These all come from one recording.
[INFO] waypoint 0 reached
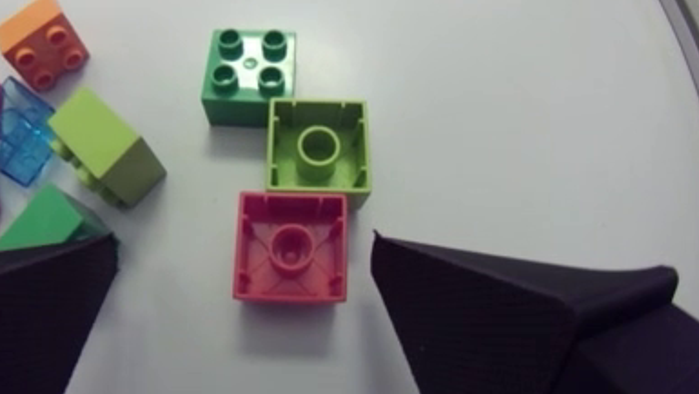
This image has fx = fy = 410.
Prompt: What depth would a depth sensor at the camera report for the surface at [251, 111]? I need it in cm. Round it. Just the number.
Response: 14

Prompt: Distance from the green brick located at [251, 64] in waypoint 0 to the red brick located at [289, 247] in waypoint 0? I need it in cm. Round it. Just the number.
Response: 7

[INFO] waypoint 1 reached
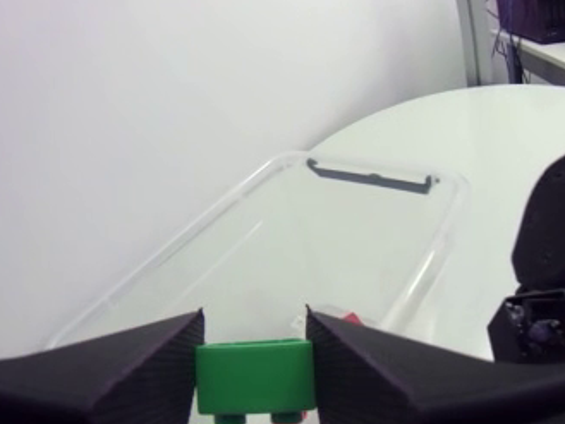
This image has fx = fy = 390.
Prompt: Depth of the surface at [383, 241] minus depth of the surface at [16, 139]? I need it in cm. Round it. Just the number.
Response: -6

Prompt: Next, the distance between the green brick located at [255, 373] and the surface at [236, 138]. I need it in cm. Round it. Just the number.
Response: 59

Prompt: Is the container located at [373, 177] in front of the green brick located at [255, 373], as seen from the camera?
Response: No

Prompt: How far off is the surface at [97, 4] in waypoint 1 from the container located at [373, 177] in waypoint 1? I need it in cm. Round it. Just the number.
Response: 42

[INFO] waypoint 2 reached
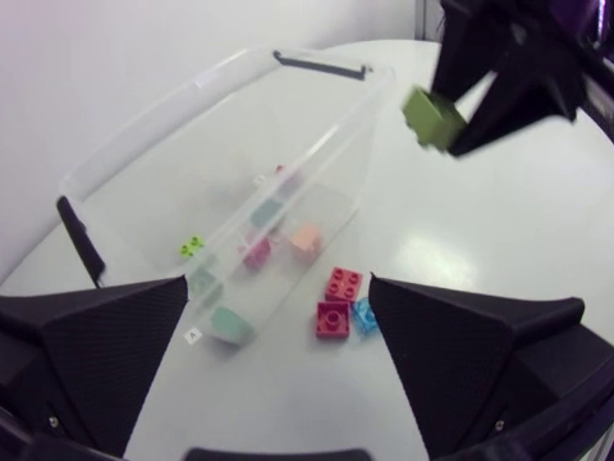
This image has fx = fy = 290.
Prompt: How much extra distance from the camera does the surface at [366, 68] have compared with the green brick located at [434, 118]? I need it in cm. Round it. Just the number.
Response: 11

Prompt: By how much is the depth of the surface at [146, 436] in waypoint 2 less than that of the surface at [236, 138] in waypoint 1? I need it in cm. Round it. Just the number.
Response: 44

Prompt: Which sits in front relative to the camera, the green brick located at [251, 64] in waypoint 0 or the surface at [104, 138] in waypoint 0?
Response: surface at [104, 138] in waypoint 0

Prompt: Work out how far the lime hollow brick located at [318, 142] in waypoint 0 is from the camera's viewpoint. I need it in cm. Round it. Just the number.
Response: 13

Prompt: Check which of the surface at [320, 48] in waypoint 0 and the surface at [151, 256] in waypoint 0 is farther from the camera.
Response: surface at [320, 48] in waypoint 0

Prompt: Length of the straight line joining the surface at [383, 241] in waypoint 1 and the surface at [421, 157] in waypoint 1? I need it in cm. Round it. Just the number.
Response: 35

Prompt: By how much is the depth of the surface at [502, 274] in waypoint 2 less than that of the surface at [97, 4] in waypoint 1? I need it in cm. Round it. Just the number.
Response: 14

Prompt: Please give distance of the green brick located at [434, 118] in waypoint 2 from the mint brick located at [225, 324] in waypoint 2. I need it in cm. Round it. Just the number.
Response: 20

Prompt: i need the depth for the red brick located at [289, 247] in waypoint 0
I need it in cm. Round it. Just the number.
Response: 12

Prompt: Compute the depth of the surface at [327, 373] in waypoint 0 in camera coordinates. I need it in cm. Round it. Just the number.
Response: 13

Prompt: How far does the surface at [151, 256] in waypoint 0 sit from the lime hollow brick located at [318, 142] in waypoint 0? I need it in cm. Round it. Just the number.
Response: 7

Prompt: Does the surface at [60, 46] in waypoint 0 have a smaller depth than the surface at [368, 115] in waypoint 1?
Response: Yes

